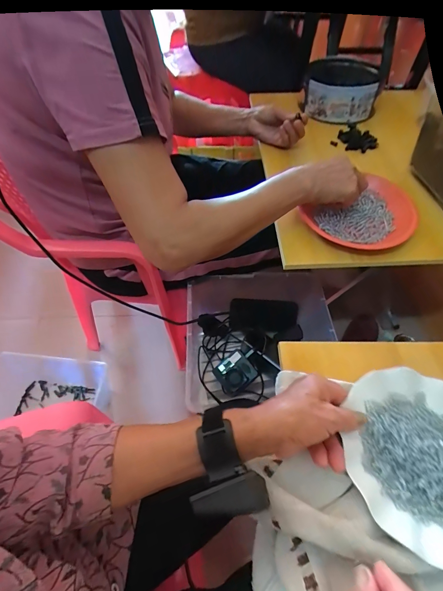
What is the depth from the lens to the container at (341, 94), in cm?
74.9
